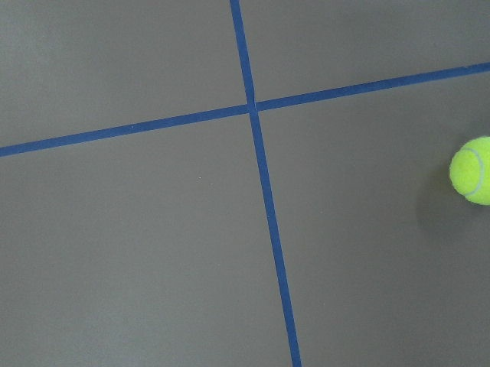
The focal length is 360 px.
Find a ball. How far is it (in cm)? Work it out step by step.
Pixel: (474, 170)
Endpoints: (469, 141), (469, 201)
Size in the image = 201 − 141 = 60 px
Physical size ≈ 6.0 cm
Distance = focal length × physical size ÷ size in the image = 360 × 6.0 ÷ 60 = 36.0 cm
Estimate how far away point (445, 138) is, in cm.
38.9
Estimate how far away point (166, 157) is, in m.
0.392
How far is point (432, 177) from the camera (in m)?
0.391
